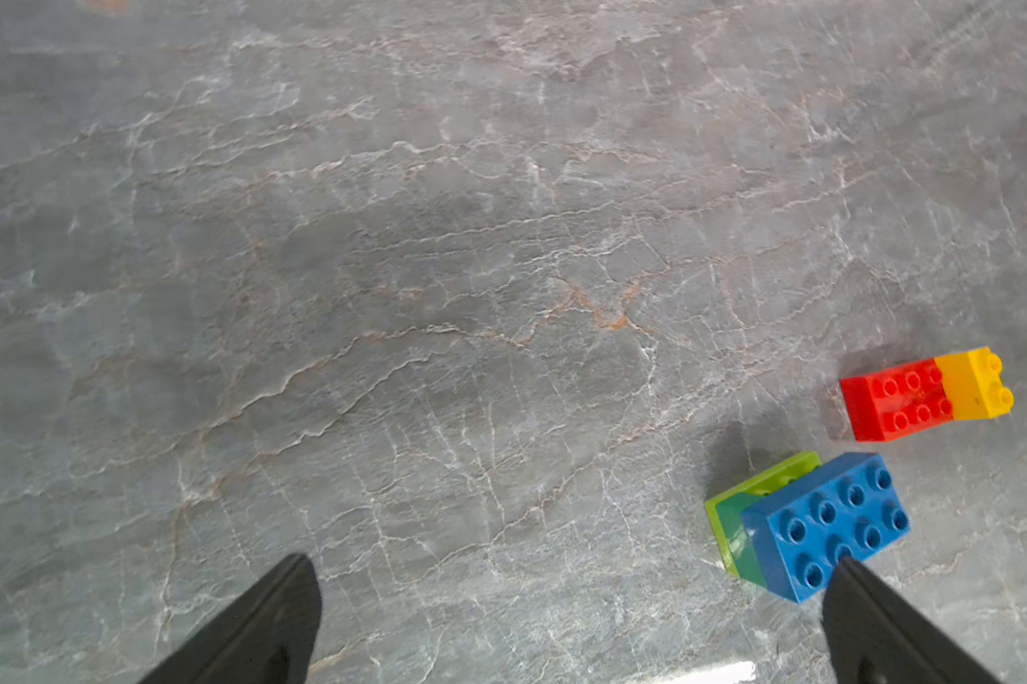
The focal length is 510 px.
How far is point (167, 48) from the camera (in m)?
0.22
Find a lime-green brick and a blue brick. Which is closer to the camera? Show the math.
Lime-green brick: pixel (726, 505), depth: about 22.6 cm
Blue brick: pixel (833, 515), depth: about 20.3 cm
Depths: 20.3 < 22.6
Closer: blue brick
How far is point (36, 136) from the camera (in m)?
0.20
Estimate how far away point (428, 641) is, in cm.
19.6
